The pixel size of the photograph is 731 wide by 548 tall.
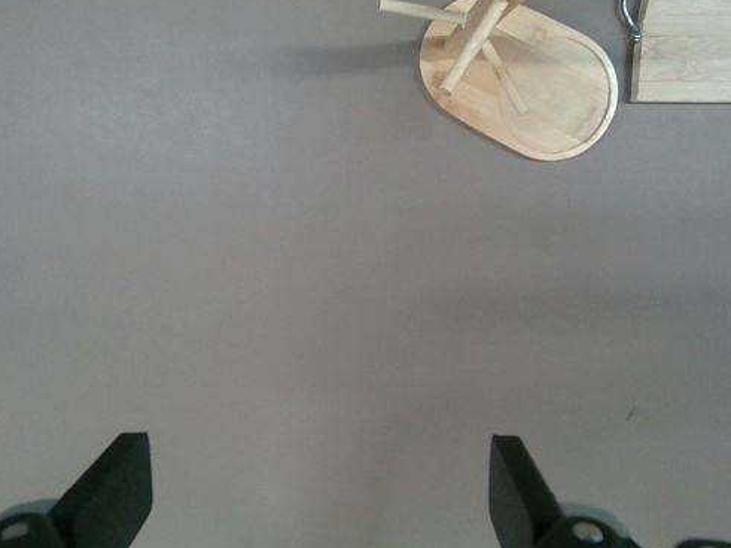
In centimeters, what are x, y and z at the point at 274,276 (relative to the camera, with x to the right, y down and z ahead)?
(-10.3, 0.2, 65.2)

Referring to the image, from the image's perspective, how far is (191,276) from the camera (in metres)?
0.651

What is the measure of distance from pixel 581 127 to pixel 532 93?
0.214 ft

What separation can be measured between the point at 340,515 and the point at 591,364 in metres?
0.352

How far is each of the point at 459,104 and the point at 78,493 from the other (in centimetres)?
56.0

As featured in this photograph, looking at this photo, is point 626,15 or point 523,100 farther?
point 626,15

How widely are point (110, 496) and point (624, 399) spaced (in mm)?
673

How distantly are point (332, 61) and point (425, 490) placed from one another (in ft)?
1.673

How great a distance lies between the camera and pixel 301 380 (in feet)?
2.223

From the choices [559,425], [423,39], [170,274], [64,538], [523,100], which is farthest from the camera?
[559,425]

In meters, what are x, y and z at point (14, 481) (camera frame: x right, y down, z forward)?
(-0.428, 0.253, 0.700)

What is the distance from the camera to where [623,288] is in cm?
66.0

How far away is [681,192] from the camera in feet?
2.097

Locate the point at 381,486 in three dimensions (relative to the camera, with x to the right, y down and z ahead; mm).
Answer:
(19, 256, 706)

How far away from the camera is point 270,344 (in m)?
0.668

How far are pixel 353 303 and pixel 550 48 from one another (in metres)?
0.346

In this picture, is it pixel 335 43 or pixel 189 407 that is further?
pixel 189 407

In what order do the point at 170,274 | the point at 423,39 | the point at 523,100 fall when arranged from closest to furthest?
1. the point at 523,100
2. the point at 423,39
3. the point at 170,274

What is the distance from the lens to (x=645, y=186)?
2.090 feet

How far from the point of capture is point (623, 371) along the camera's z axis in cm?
68.1

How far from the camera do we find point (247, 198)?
0.634m

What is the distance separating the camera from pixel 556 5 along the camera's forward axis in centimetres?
59.7
